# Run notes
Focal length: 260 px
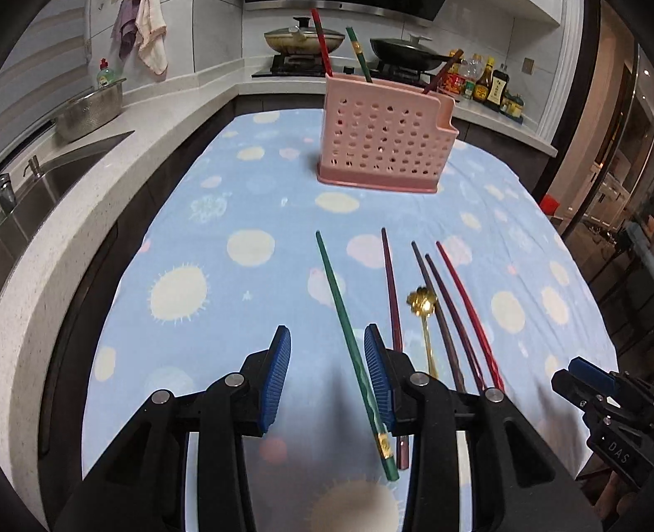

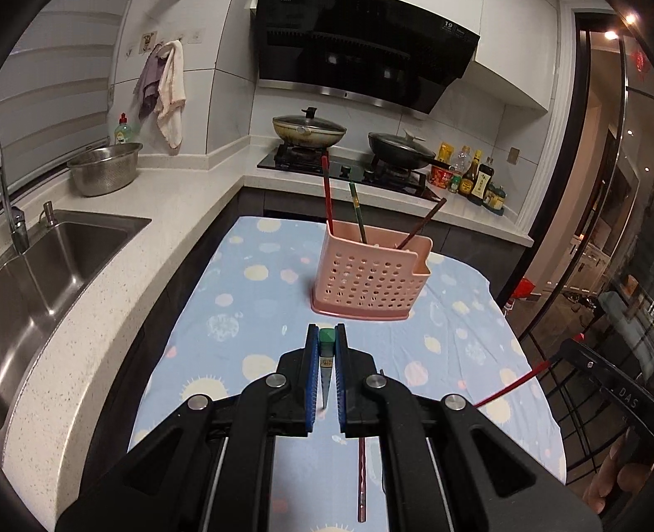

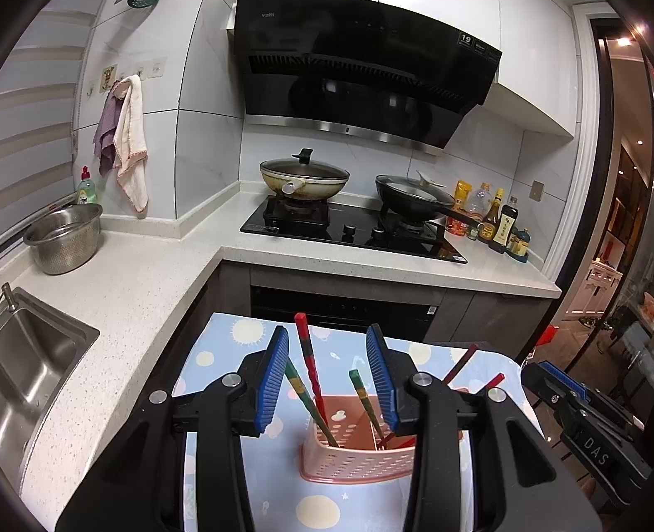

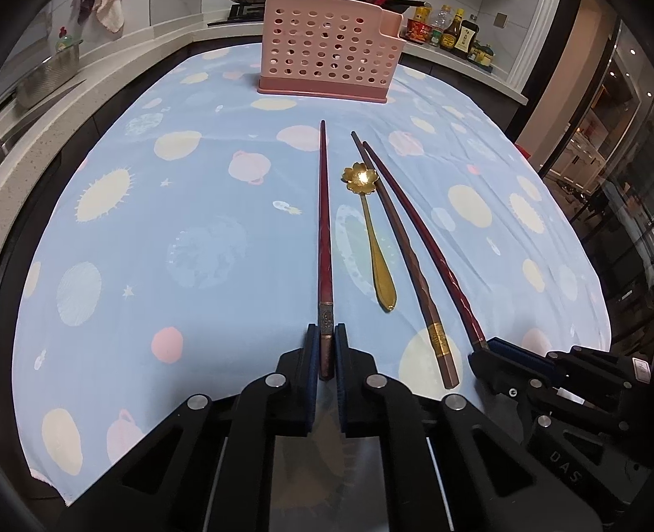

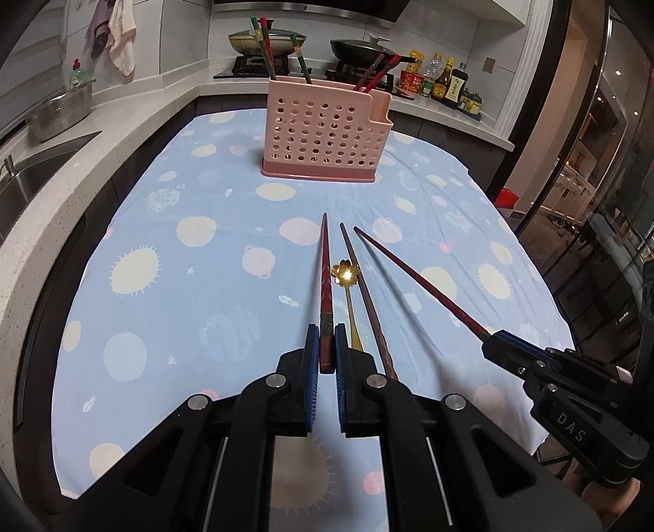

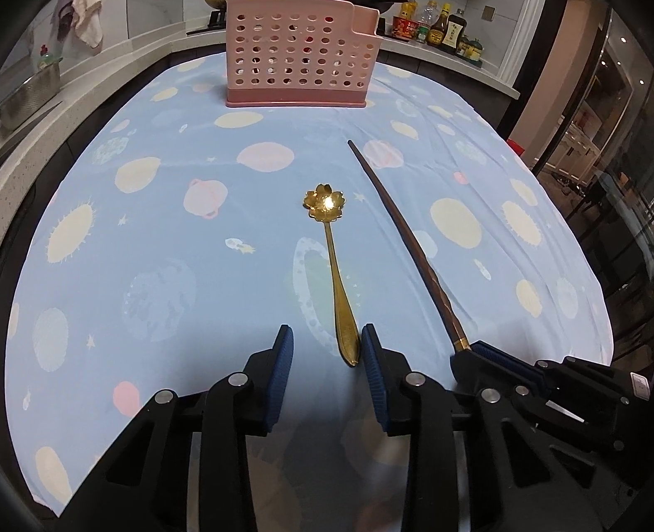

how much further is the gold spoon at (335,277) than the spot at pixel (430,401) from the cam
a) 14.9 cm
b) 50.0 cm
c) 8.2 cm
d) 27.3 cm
c
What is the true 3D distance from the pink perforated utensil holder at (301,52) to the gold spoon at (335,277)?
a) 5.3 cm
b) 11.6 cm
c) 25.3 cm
c
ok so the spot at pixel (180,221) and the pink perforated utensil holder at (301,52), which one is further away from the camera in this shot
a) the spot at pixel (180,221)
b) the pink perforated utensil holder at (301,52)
b
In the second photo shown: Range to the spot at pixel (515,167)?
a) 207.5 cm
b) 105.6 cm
b
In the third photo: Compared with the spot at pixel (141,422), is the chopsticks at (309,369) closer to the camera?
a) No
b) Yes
a
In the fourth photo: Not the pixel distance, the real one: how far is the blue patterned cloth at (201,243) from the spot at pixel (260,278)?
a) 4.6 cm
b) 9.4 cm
a
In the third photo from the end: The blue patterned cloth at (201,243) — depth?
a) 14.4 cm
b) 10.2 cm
a
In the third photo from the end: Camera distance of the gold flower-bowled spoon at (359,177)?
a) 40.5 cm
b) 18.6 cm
b
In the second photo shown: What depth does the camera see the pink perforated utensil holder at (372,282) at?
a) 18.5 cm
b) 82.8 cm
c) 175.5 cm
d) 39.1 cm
d
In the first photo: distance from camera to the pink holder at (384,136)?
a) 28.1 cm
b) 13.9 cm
a
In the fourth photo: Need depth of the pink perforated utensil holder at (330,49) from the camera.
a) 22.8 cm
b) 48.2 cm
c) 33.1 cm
a
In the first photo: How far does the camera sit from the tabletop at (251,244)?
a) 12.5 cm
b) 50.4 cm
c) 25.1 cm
c
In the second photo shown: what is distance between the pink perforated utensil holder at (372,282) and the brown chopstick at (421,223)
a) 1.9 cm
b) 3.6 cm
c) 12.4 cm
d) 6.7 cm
c
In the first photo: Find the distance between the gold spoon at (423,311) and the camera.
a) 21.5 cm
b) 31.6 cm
a
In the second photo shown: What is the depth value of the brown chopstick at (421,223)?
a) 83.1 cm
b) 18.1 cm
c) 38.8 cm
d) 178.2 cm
c
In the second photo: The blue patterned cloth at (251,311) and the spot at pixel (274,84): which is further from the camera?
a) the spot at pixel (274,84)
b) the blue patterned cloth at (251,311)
a
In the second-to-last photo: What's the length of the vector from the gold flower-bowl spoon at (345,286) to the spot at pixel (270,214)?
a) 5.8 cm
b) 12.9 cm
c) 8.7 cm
b
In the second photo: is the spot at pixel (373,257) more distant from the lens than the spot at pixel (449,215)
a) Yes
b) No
b
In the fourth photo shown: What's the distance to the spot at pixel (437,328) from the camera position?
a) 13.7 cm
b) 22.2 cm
a
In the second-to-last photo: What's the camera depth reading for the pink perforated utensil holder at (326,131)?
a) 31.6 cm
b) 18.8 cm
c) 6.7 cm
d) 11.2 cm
a
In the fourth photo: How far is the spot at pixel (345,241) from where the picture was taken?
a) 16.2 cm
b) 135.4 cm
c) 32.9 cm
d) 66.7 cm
a
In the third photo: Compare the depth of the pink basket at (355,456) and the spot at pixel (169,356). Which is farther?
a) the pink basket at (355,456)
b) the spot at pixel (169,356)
b
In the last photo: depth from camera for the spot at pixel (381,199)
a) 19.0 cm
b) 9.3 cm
a
